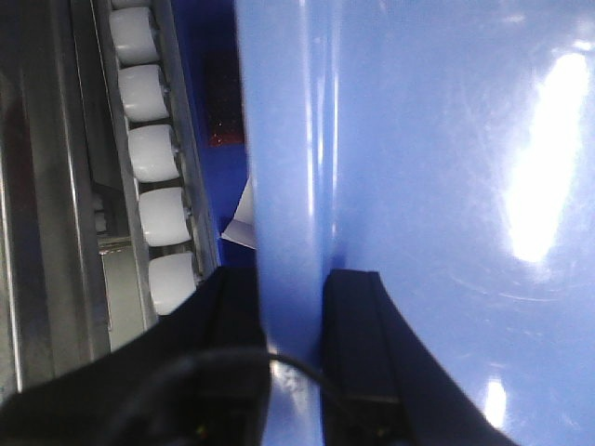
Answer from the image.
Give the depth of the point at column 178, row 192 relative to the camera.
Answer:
Roughly 25 cm from the viewpoint.
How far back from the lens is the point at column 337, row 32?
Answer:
Close to 12 cm.
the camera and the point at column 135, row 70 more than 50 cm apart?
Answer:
No
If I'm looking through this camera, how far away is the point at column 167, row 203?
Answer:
25 cm, roughly.
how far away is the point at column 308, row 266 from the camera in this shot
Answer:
It's 9 cm away.
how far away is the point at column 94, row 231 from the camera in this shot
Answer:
The camera is 29 cm from the point at column 94, row 231.
